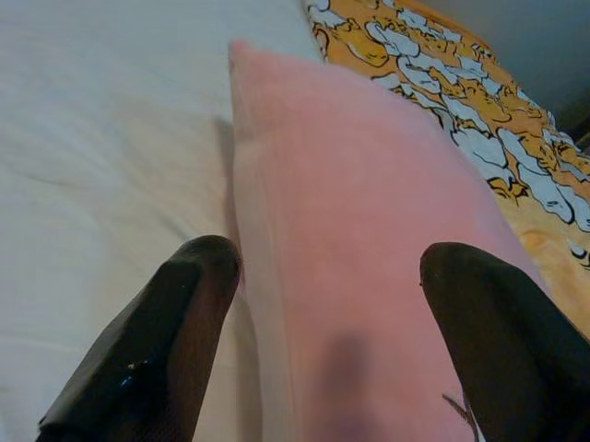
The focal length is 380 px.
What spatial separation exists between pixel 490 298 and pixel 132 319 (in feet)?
0.22

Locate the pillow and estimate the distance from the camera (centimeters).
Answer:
[369, 276], 17.8 centimeters

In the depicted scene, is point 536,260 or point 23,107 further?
point 536,260

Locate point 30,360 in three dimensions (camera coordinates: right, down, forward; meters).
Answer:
(-0.145, 0.075, 0.202)

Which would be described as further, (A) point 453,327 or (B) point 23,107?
(B) point 23,107

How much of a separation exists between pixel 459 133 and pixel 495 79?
0.49 meters

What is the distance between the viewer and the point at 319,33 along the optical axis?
0.68m

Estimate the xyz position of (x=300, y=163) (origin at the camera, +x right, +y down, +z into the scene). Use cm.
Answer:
(0.2, -3.6, 23.2)

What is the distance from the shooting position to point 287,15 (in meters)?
0.69

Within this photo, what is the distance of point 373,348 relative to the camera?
0.16 metres

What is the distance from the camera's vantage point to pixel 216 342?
91 millimetres

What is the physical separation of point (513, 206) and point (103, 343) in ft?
1.85

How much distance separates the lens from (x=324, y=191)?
0.699ft

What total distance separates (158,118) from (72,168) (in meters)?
0.10

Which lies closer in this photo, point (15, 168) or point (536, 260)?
point (15, 168)

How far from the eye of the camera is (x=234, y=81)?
0.32 metres

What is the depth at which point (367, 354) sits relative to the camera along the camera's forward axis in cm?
15.6

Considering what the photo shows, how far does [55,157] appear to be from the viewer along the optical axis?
0.946 ft
